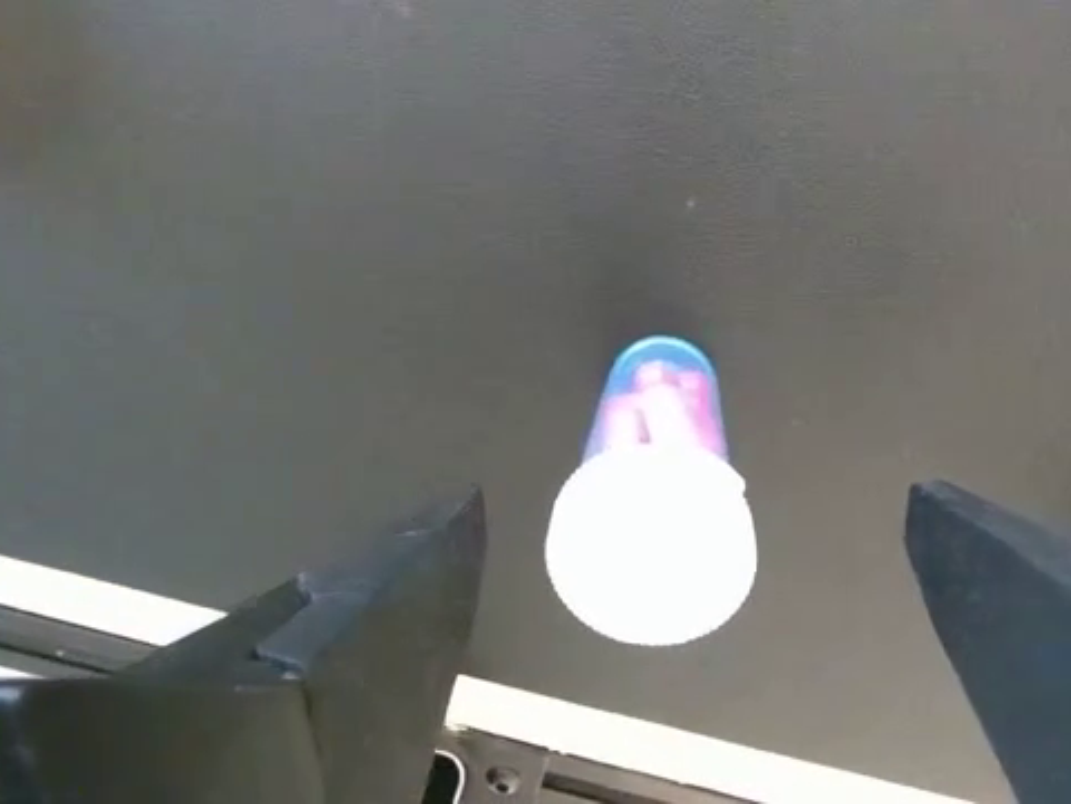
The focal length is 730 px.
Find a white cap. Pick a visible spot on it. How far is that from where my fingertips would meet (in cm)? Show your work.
Where the fingertips would meet: pixel (717, 526), depth ~ 10.9 cm
White cap: pixel (652, 554), depth ~ 8.4 cm
Ahead = object depth - fingertip depth = 8.4 - 10.9 = -2.5 cm
Right of the fingertips ~ -1.0 cm
Down from the fingertips ~ -0.1 cm
Straight-line distance = sqrt(ahead**2 + right**2 + down**2) = sqrt((-2.5)**2 + (-1.0)**2 + (-0.1)**2) = 2.7 cm
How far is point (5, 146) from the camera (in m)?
0.144
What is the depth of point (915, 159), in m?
0.134
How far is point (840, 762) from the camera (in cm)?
19.0
